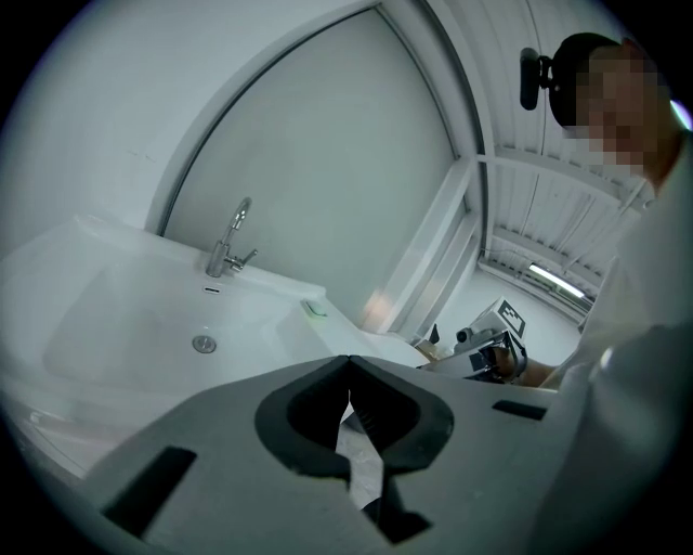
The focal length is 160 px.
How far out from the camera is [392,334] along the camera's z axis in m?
1.905

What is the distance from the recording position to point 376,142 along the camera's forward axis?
750 millimetres

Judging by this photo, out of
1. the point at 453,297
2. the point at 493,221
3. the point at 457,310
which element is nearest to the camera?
the point at 493,221

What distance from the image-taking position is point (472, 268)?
2899mm

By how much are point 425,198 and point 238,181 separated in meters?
1.334

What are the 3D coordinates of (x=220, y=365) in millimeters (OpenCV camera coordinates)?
(-326, 228, 327)

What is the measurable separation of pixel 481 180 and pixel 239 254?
240.8cm

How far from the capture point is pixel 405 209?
1.139m

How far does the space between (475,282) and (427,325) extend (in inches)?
65.63

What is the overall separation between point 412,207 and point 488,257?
3059 mm

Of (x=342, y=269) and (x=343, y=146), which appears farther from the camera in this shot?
(x=342, y=269)

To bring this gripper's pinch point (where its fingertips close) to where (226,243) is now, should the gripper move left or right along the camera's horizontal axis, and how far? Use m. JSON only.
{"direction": "left", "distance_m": 0.359}

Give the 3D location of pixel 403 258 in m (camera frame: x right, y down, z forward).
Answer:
(0.500, -0.168, 1.400)

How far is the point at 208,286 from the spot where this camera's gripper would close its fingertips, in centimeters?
48.7

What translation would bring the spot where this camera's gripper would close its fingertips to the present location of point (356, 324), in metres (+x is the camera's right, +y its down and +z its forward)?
(0.079, 0.370, 1.314)

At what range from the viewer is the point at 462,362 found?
0.136 m

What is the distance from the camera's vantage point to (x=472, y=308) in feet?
9.811

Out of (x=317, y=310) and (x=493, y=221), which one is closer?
(x=317, y=310)

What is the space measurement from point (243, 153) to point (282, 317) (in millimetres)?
639

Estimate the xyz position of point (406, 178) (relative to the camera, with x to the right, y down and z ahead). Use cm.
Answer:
(41.7, -69.6, 100.4)

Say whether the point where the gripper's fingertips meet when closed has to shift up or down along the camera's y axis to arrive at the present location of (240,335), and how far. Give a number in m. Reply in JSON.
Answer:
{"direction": "down", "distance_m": 0.133}

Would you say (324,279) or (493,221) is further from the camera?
(493,221)

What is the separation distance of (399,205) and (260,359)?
3.882ft

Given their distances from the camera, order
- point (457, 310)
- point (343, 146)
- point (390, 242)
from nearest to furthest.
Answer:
1. point (343, 146)
2. point (390, 242)
3. point (457, 310)

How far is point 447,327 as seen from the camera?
3199 millimetres

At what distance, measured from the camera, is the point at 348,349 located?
504 mm

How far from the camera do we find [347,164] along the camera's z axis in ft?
2.375
